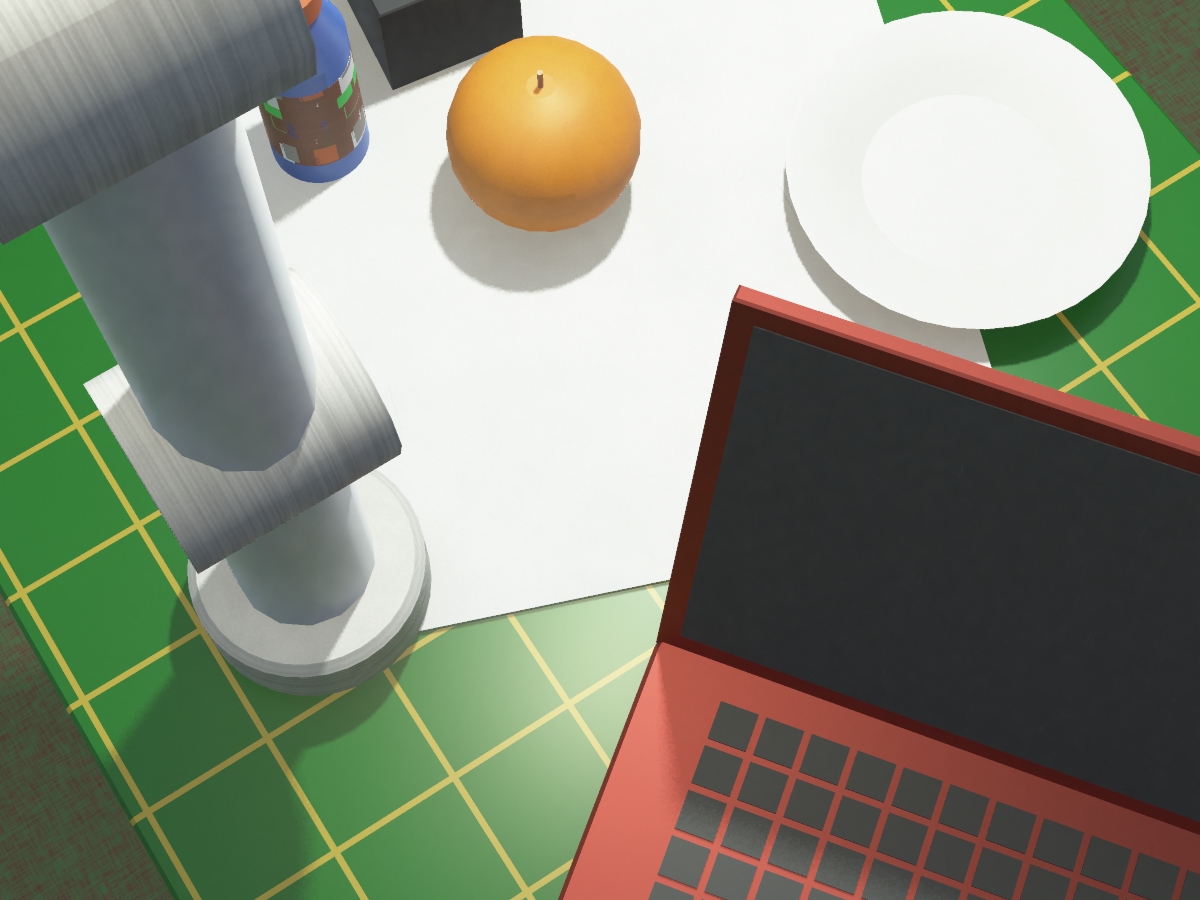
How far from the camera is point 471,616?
840 millimetres

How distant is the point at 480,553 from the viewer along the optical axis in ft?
2.788

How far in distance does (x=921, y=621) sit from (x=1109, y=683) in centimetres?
7.1

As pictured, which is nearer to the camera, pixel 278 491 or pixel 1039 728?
pixel 278 491

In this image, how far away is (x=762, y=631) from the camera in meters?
0.796

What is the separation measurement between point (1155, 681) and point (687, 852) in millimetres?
189

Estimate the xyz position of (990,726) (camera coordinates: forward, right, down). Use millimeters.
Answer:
(790, 150, 106)

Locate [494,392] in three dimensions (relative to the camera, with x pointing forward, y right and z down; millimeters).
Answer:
(877, -45, -25)

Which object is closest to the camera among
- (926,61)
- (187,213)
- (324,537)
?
(187,213)

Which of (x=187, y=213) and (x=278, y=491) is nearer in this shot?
(x=187, y=213)

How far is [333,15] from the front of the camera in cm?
83.8

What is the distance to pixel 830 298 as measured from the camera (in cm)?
89.3

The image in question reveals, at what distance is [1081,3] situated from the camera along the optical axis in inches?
81.39

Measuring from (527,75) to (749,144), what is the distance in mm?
124

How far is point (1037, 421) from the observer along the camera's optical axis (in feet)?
2.174

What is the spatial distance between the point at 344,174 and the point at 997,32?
11.80 inches

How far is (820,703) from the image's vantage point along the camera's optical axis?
0.815 meters

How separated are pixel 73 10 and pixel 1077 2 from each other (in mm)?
1795

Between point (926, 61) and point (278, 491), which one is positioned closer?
point (278, 491)

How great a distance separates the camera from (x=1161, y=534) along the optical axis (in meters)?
0.680

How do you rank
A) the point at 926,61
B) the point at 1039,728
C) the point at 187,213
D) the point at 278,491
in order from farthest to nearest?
the point at 926,61, the point at 1039,728, the point at 278,491, the point at 187,213

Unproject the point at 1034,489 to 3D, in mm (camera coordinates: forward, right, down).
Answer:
(686, 145, 13)

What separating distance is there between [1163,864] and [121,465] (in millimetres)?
453
